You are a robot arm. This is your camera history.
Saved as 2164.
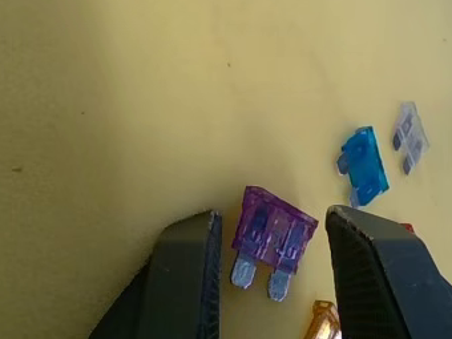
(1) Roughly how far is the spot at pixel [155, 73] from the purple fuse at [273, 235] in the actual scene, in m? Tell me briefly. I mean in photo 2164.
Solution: About 0.037 metres.
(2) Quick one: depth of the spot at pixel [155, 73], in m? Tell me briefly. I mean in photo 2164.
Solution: Depth: 0.092 metres.
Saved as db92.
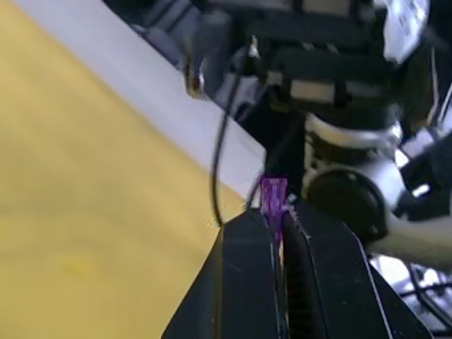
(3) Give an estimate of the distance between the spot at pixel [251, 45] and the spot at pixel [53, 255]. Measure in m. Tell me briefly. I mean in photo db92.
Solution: About 0.164 metres apart.
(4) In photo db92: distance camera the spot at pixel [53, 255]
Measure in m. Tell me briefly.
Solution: About 0.295 metres from the camera.
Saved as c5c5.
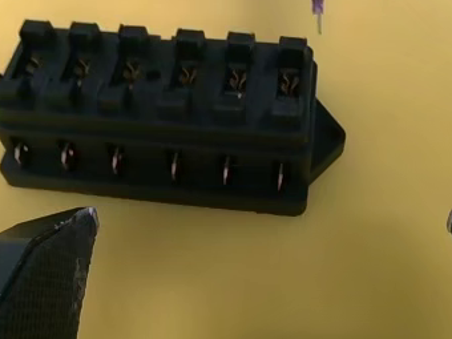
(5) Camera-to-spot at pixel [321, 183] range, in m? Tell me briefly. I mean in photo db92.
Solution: 0.350 metres.
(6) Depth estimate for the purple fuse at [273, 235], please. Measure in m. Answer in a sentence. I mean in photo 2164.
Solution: I'd say 0.101 metres.
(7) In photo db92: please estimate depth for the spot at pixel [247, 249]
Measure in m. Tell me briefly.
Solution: 0.075 metres from the camera.
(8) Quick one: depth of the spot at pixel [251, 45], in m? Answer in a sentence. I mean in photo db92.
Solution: I'd estimate 0.226 metres.
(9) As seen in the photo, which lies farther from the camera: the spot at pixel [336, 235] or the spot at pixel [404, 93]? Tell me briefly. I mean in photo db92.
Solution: Looks like the spot at pixel [404, 93].
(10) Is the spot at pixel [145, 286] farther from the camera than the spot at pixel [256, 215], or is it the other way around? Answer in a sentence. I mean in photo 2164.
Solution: I'd go with the spot at pixel [256, 215].
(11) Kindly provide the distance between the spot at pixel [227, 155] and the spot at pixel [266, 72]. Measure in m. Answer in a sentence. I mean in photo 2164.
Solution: It's about 0.023 metres.
